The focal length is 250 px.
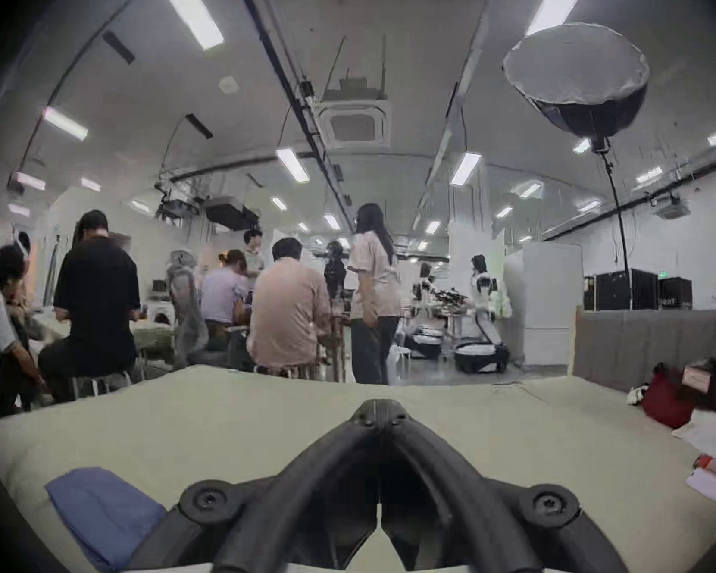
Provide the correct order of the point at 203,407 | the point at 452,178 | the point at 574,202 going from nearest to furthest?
1. the point at 203,407
2. the point at 452,178
3. the point at 574,202

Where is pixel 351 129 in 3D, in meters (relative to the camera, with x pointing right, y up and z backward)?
(-0.125, 2.200, -3.021)

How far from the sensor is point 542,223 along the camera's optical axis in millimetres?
6092

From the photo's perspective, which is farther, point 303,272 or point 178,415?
point 303,272

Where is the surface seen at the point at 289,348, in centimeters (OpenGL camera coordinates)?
(-38.7, -34.5, -132.4)

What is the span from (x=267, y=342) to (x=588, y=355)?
5.576 feet

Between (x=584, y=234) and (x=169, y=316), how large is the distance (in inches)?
379.68

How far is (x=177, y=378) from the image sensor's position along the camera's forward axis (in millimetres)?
847

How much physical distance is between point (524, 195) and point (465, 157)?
3.935 metres

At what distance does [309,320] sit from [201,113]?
6004 mm

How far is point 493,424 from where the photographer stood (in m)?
0.573

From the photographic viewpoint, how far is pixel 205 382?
0.856m

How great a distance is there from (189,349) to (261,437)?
129.9cm

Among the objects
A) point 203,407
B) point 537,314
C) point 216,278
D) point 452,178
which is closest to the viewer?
point 203,407

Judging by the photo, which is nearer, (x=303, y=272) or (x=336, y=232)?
(x=303, y=272)

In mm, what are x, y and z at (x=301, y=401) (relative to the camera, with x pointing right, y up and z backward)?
(-205, -401, -790)

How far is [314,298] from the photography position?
4.824ft

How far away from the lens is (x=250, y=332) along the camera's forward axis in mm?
1384

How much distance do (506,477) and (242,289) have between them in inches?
72.56

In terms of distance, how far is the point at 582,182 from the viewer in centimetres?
498.7

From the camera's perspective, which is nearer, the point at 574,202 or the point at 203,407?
the point at 203,407

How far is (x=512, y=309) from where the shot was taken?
3109 mm

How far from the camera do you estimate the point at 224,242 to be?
21.667 feet
